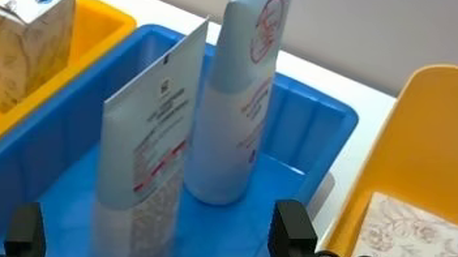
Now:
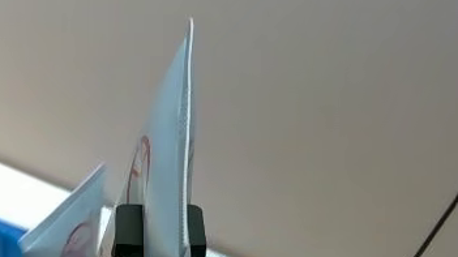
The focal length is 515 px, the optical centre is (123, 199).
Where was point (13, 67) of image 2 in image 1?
out of view
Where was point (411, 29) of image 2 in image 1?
out of view
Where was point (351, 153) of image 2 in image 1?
out of view
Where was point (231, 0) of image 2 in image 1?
out of view
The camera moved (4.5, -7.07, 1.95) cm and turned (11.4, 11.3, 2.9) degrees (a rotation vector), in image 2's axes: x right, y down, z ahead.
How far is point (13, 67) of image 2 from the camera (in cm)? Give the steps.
Same point in image 1: out of view, so can't triangulate
Depth: about 48.7 cm
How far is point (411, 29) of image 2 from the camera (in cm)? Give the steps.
Same point in image 1: out of view, so can't triangulate
Depth: about 34.2 cm
